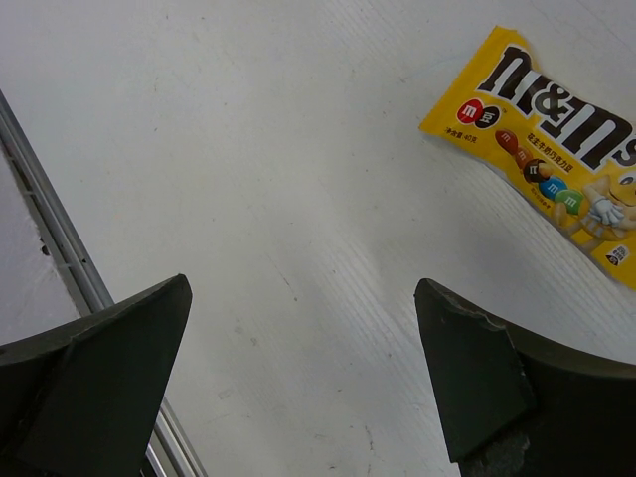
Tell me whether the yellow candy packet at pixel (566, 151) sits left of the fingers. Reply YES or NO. NO
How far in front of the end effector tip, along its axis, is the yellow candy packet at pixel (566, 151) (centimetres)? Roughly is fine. 7 cm
